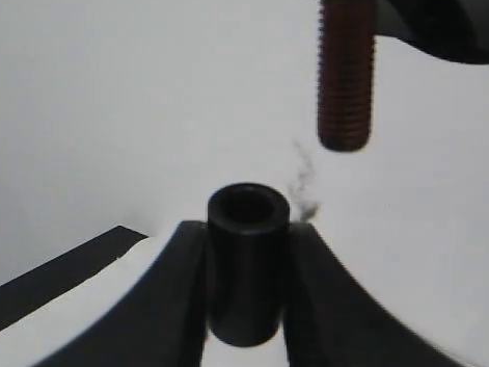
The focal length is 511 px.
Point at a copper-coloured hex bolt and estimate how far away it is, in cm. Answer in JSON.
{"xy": [347, 44], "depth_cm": 8.8}
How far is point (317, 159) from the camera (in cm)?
67.3
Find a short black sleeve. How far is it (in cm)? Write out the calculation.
Location: (246, 278)
Edges: (248, 183), (248, 346)
Span in the image = 346 - 183 = 163 px
Real span ≈ 3.5 cm
Distance from the camera = focal length * real span / span in the image = 511 * 3.5 / 163 = 11.0 cm
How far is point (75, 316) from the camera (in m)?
0.633
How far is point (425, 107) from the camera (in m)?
0.592
